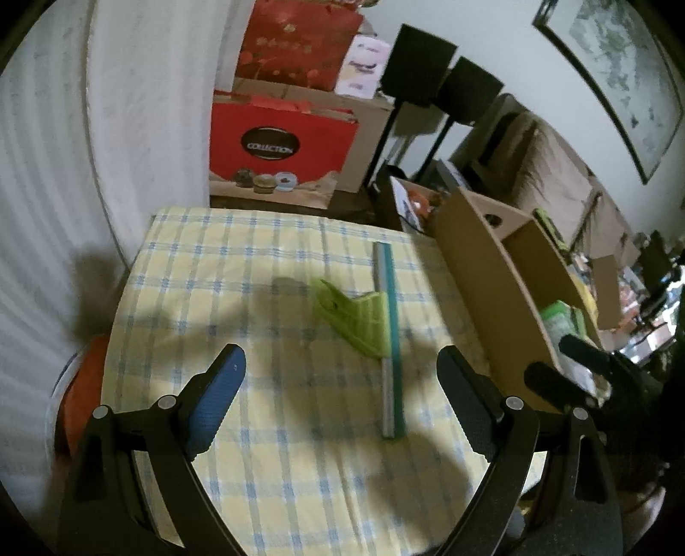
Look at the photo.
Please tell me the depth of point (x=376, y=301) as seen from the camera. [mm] 283 mm
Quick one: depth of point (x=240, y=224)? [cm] 29.7 cm
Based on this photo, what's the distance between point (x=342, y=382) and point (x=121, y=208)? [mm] 283 mm
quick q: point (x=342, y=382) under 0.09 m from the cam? nope
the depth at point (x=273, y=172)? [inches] 20.8 in
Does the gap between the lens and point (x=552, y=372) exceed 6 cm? yep
